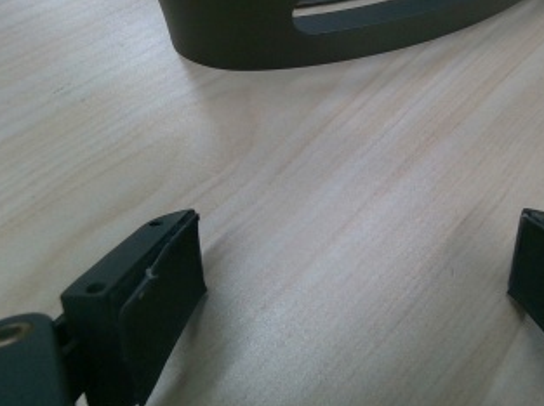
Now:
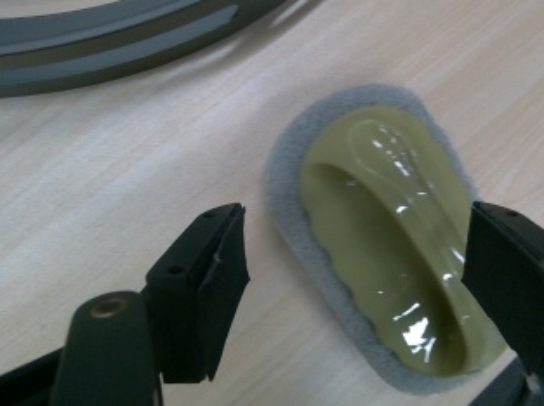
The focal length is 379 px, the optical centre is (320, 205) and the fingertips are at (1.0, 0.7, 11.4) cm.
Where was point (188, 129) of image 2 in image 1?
[530, 60]
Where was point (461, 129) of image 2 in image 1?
out of view
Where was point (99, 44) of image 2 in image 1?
out of view
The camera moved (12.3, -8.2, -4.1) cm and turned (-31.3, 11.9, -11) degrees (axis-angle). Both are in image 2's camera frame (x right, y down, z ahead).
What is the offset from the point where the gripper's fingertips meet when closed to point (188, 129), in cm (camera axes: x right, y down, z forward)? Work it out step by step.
Match in image 1: (530, 60)
Lens distortion: small
Corrected for the turn = (530, 60) rotated by (31.3, -11.9, 11) degrees = (552, -174)
Parallax in x = 552 − 188 = 364 px
Pixels from centre = 552 − 320 = 232 px
Depth = (focal length × move right − pixels from centre × move ahead) ÷ parallax = (379 × 12.3 − 232 × (-4.1)) ÷ 364 = (4661.7 − (-951.2)) ÷ 364 = 5612.9 ÷ 364 = 15.4 cm
Right of the camera = (x − centre x) × depth ÷ focal length = (188 − 320) × 15.4 ÷ 379 = -5.4 cm
Down from the camera = (y − centre y) × depth ÷ focal length = (129 − 205) × 15.4 ÷ 379 = -3.1 cm
From the fingertips = (right, down, depth) − fingertips = (-5.4, -3.1, 15.4) − (1.0, 0.7, 11.4) = (-6.4, -3.8, 4.0) cm
Would closing now pinch that exact spot? no
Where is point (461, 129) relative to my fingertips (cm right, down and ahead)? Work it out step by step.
Match in image 1: out of view, so can't triangulate
Depth ≈ 18.4 cm
Right of the camera = (x − centre x) × depth ÷ focal length = (461 − 320) × 18.4 ÷ 379 = 6.8 cm
Down from the camera = (y − centre y) × depth ÷ focal length = (129 − 205) × 18.4 ÷ 379 = -3.7 cm
From the fingertips = (right, down, depth) − fingertips = (6.8, -3.7, 18.4) − (1.0, 0.7, 11.4) = (5.8, -4.4, 7.0) cm
Would closing now pinch that exact spot? no
